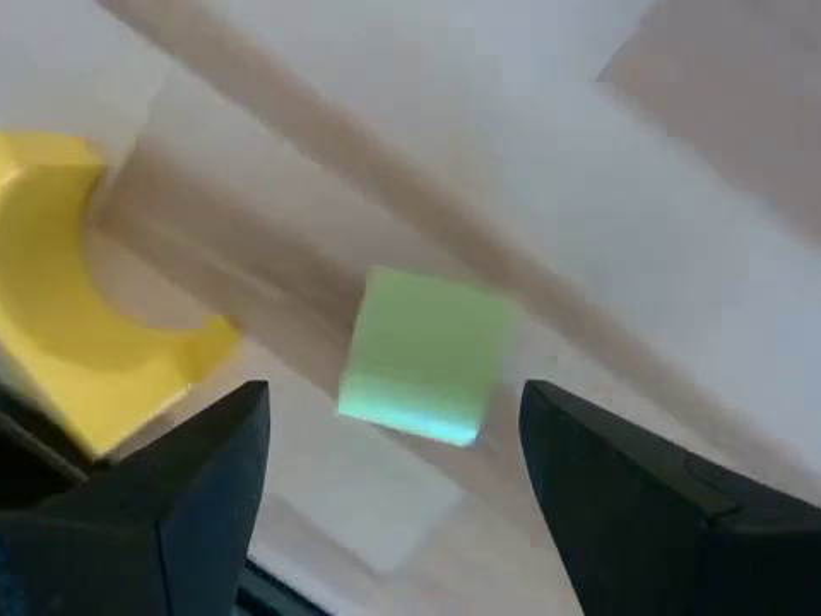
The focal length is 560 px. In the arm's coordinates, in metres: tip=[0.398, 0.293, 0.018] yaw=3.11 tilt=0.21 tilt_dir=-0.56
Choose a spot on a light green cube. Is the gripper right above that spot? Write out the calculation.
Light green cube: pixel (425, 356)
Spot straight below the gripper: (401, 398)
Error right in the picture ≈ 0.004 m
Error up in the picture ≈ 0.007 m
Picture right, in the arm's axes = (cos(yaw), sin(yaw)) = (cos(3.11), sin(3.11)) = (-1.000, 0.032)
Picture up, in the arm's axes = (-sin(yaw), cos(yaw)) = (-0.032, -1.000)
Move = error right × picture right + error up × picture up = 0.004 × (-1.000, 0.032) + 0.007 × (-0.032, -1.000) = (-0.004, -0.007) m
New position = tip + move = (0.398, 0.293) + (-0.004, -0.007) = (0.394, 0.286) m
Distance to move = √((-0.004)² + (-0.007)²) = 0.008 m
Lined up (within 0.02 m)? 0.008 < 0.02, so yes
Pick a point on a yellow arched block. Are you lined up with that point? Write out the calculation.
Yellow arched block: pixel (62, 286)
Spot straight below the gripper: (401, 398)
Error right in the picture ≈ -0.080 m
Error up in the picture ≈ 0.018 m
Picture right, in the arm's axes = (cos(yaw), sin(yaw)) = (cos(3.11), sin(3.11)) = (-1.000, 0.032)
Picture up, in the arm's axes = (-sin(yaw), cos(yaw)) = (-0.032, -1.000)
Move = error right × picture right + error up × picture up = -0.080 × (-1.000, 0.032) + 0.018 × (-0.032, -1.000) = (0.079, -0.021) m
New position = tip + move = (0.398, 0.293) + (0.079, -0.021) = (0.477, 0.272) m
Distance to move = √(0.079² + (-0.021)²) = 0.082 m
Lined up (within 0.02 m)? 0.082 ≥ 0.02, so no
